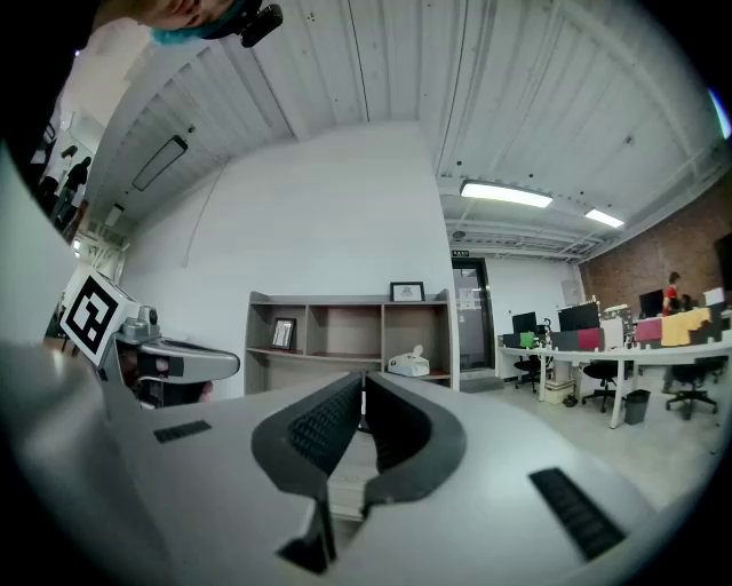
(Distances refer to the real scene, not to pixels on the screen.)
Question: Kindly provide the distance between the point at (x=278, y=147) and the point at (x=466, y=264). A rough figure will do.
Answer: 377 centimeters

Question: Camera distance of the point at (x=278, y=147)? A rough figure will do.
Answer: 125 centimeters

Question: How far does the camera sit from the point at (x=344, y=213)? A rough figure will do.
Answer: 93 centimeters

Question: Find the distance between the point at (x=344, y=213) and the point at (x=510, y=378). A rough figure will do.
Answer: 394 centimeters

Question: What distance is the point at (x=320, y=239) from the camera at? A rough figure will do.
Answer: 90 centimeters

